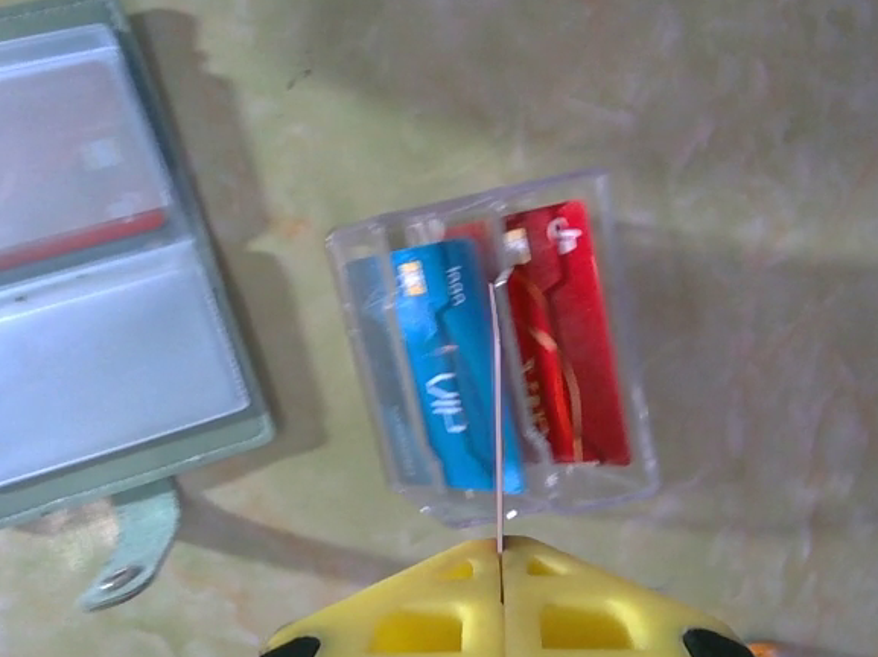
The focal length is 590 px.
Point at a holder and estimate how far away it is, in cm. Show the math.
Pixel: (104, 272)
Endpoints: (135, 41), (135, 595)
Apparent size = 595 − 41 = 554 px
Physical size ≈ 18.5 cm
Distance from the camera = focal length × physical size ÷ apparent size = 590 × 18.5 ÷ 554 = 19.7 cm
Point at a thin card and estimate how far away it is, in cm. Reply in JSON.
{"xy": [498, 425], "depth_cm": 18.7}
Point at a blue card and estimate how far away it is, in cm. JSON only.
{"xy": [446, 371], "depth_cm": 19.8}
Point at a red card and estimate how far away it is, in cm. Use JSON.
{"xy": [563, 341], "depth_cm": 18.6}
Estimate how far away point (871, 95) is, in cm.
25.4
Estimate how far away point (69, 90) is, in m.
0.19
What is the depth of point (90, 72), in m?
0.19
